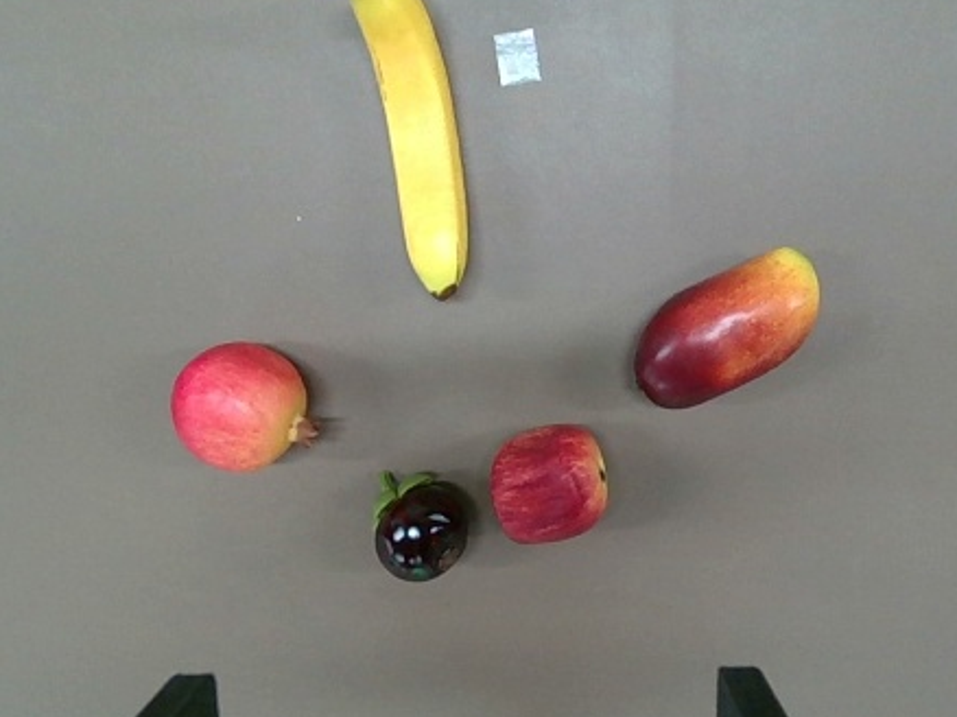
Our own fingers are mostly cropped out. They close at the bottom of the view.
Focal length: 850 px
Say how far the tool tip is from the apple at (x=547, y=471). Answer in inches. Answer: 13.0 in
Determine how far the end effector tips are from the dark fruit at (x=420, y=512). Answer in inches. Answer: 14.1 in
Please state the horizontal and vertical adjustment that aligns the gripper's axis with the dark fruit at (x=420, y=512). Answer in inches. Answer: 2.2 in left, 2.2 in down
